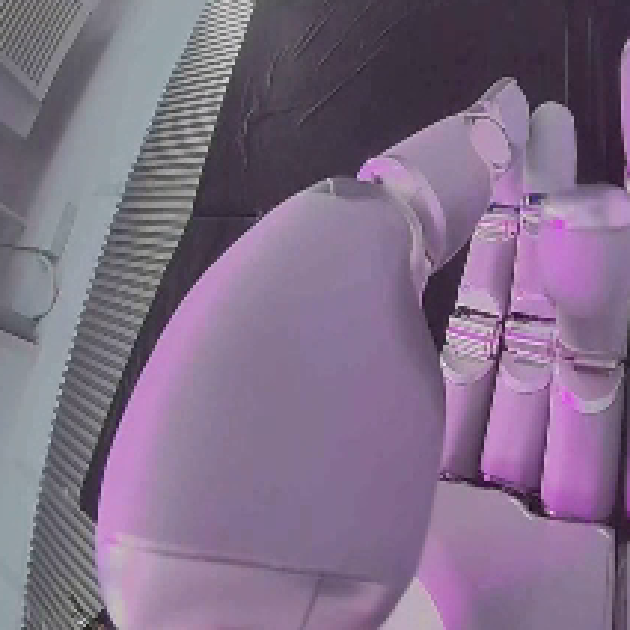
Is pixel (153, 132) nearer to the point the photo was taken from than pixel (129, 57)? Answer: Yes.
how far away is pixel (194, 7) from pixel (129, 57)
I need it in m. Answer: Approximately 0.40 metres.
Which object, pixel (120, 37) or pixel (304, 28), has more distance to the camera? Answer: Pixel (120, 37).
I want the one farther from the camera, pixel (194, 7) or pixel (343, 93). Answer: Pixel (194, 7).
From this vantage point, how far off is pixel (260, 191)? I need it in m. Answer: Approximately 1.00 metres.
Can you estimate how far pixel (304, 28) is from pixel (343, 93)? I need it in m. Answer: Approximately 0.30 metres.
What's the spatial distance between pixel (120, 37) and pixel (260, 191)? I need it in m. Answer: Approximately 1.49 metres.
